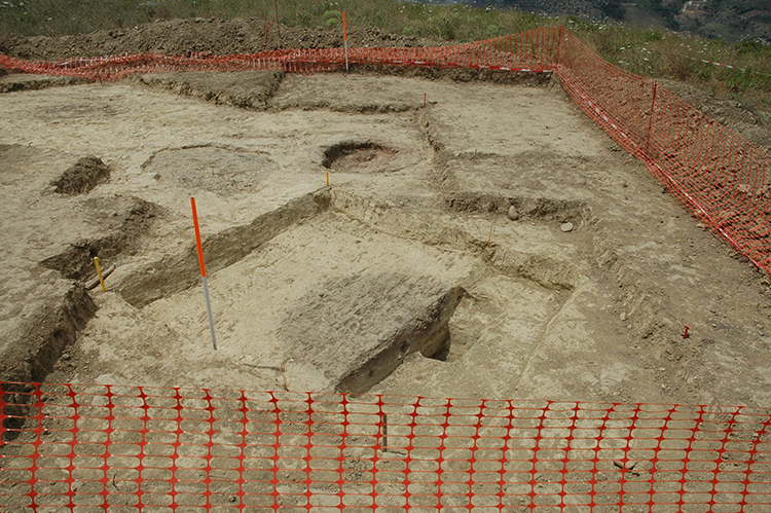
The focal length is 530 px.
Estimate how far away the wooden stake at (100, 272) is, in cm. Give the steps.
Edge pixels: (95, 256), (104, 292)
Physical span ≈ 36.1 cm
Span in the image = √((104 - 95)² + (292 - 256)²) = 37 px
Distance from the camera = focal length × physical span / span in the image = 530 × 36.1 / 37 = 517.1 cm
